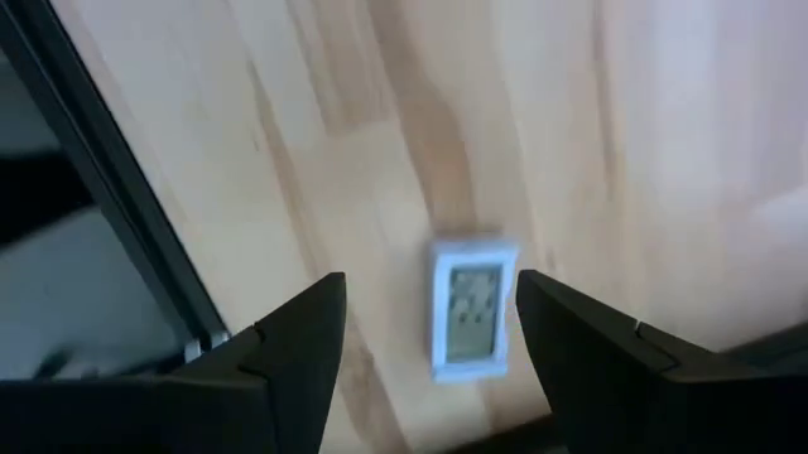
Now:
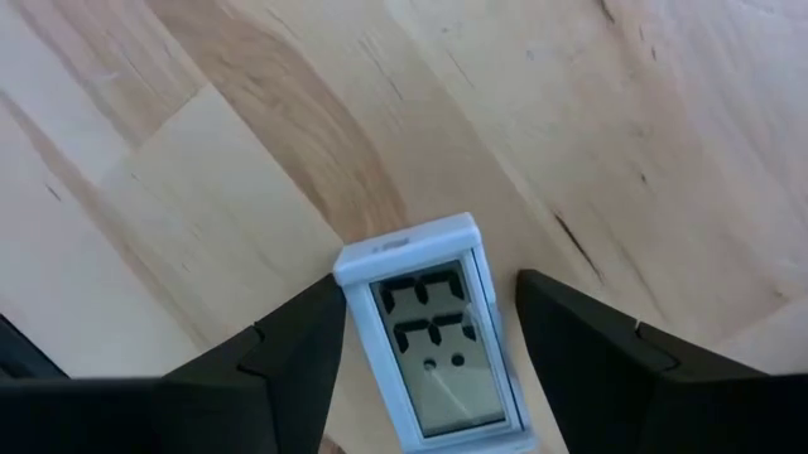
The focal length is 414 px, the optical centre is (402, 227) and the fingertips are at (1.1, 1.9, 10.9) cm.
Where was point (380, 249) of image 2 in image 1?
[463, 251]
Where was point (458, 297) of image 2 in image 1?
[490, 285]
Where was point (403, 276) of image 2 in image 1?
[468, 268]
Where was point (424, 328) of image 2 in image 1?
[466, 298]
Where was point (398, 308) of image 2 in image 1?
[457, 284]
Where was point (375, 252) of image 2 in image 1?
[460, 253]
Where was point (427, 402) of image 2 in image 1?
[453, 340]
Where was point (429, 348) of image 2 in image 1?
[465, 310]
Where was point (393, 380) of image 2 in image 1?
[442, 323]
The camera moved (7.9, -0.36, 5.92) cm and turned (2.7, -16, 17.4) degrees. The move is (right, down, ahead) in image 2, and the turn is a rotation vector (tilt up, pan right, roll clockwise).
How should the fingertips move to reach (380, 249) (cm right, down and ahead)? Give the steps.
In image 1: (463, 251)
Lens distortion: small
Without the rotation = (463, 251) rotated by (-2.7, 16, -17.4) degrees = (596, 234)
Shift in x = 596 - 380 = 216 px
Pixels from centre = 596 - 402 = 194 px
Depth = (focal length * move right - pixels from centre * move ahead) / shift = (414 * 7.9 - 194 * 5.92) / 216 = (3270.6 - 1148.48) / 216 = 2122.12 / 216 = 9.8 cm
Right of the camera = (x - centre x) * depth / focal length = (380 - 402) * 9.8 / 414 = -0.5 cm
Down from the camera = (y - centre y) * depth / focal length = (249 - 227) * 9.8 / 414 = 0.5 cm
Offset = (right, down, depth) - fingertips = (-0.5, 0.5, 9.8) - (1.1, 1.9, 10.9) = (-1.6, -1.4, -1.1) cm
Would the fingertips close on that exact spot? maybe
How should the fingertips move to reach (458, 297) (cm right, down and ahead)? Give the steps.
In image 1: (490, 285)
Lens distortion: small
Without the rotation = (490, 285) rotated by (-2.7, 16, -17.4) degrees = (640, 261)
Shift in x = 640 - 458 = 182 px
Pixels from centre = 640 - 402 = 238 px
Depth = (focal length * move right - pixels from centre * move ahead) / shift = (414 * 7.9 - 238 * 5.92) / 182 = (3270.6 - 1408.96) / 182 = 1861.64 / 182 = 10.2 cm
Right of the camera = (x - centre x) * depth / focal length = (458 - 402) * 10.2 / 414 = 1.4 cm
Down from the camera = (y - centre y) * depth / focal length = (297 - 227) * 10.2 / 414 = 1.7 cm
Offset = (right, down, depth) - fingertips = (1.4, 1.7, 10.2) - (1.1, 1.9, 10.9) = (0.3, -0.2, -0.7) cm
Would the fingertips close on that exact spot? yes
